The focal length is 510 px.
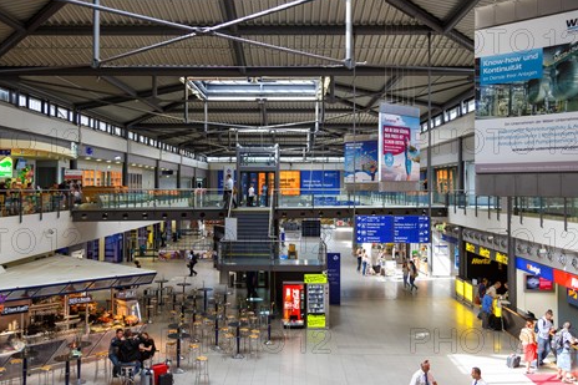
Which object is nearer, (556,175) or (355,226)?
(556,175)

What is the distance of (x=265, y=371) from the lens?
42.9ft

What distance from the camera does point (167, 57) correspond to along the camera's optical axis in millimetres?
20857

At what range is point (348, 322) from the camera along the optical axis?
18775mm

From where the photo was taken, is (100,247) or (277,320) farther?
(100,247)

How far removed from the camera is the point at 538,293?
16.5 meters

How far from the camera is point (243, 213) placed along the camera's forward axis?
22.1m

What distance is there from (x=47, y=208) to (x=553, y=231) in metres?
16.8

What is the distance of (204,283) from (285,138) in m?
26.8

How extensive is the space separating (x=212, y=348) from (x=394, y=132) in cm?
821

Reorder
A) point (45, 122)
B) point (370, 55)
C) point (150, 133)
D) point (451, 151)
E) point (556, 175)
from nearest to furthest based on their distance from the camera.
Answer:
point (556, 175) → point (370, 55) → point (45, 122) → point (451, 151) → point (150, 133)

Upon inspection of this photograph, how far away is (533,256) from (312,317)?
24.2 feet

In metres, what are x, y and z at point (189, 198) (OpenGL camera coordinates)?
(-4.54, -0.28, -23.22)

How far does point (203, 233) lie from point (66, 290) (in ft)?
101

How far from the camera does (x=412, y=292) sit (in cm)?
2450

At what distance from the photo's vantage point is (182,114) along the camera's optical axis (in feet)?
112

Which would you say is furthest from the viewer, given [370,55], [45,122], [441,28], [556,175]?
[45,122]

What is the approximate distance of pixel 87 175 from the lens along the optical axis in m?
31.1

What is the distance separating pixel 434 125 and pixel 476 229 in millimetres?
15249

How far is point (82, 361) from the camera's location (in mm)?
13953

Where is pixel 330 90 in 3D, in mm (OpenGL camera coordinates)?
(1890, 4638, -22914)

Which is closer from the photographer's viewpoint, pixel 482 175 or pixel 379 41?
pixel 482 175

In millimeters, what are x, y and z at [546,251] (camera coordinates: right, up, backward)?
(7294, -1653, -14561)
